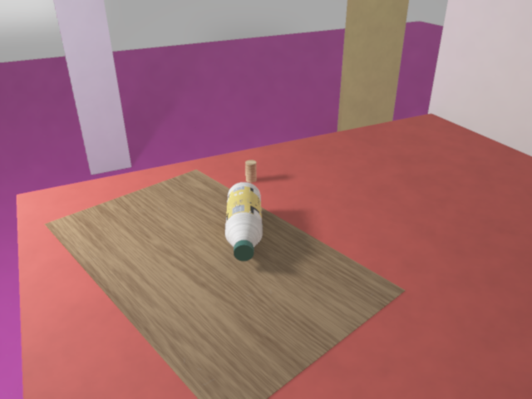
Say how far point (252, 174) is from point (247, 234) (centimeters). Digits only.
25.2
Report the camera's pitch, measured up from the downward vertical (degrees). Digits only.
60
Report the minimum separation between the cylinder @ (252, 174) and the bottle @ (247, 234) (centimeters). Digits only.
10.8
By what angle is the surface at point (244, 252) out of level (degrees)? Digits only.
90
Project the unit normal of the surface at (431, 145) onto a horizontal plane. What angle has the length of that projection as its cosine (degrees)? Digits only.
90
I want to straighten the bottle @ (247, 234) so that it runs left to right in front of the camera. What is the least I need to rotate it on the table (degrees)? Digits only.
88
